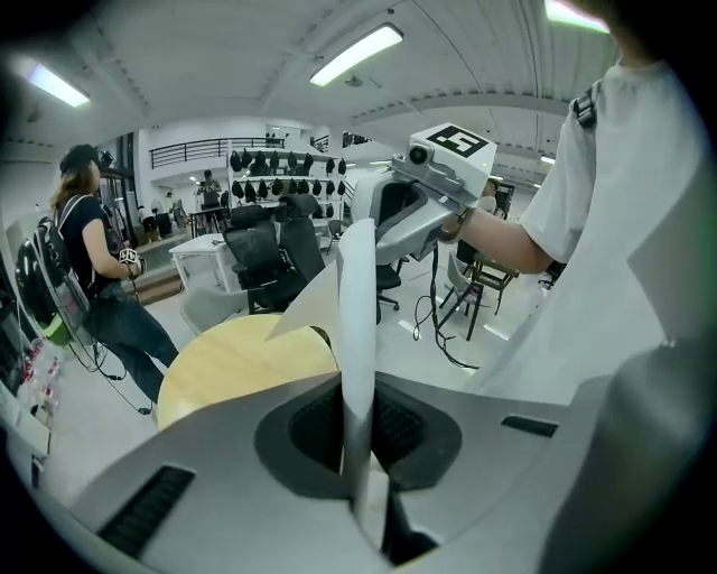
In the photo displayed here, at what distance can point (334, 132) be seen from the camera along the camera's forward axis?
9.136 ft

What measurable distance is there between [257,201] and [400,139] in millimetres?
4074

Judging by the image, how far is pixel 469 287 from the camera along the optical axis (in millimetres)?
1300

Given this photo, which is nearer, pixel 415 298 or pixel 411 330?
pixel 411 330

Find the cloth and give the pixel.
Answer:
(356, 314)

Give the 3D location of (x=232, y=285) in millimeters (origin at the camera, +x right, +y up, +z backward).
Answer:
(-1241, 26, -1479)

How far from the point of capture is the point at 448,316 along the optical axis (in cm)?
154.1

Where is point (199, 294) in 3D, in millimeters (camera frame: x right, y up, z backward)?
(-802, -33, -687)

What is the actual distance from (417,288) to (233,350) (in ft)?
7.435

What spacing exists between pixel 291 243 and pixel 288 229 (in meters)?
0.084

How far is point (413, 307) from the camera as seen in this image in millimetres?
2002

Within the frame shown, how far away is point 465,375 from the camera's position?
1228 millimetres

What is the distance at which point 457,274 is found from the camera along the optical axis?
136.5 centimetres

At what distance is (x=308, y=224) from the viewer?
1152 mm

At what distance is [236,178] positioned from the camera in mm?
1779

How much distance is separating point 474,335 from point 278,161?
3.400 metres

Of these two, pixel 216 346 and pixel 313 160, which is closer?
pixel 216 346

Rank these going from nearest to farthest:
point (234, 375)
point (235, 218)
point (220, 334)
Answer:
point (234, 375) < point (220, 334) < point (235, 218)
